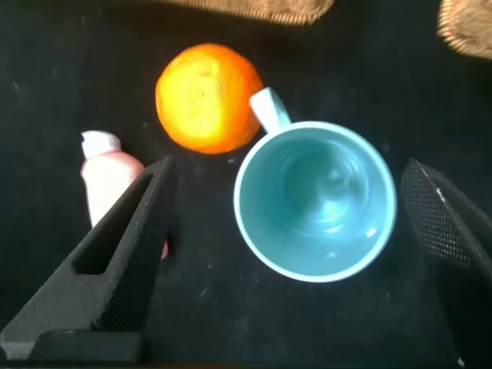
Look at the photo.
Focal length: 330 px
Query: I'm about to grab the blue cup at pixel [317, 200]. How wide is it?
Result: 0.079 m
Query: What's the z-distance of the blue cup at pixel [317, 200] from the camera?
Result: 0.244 m
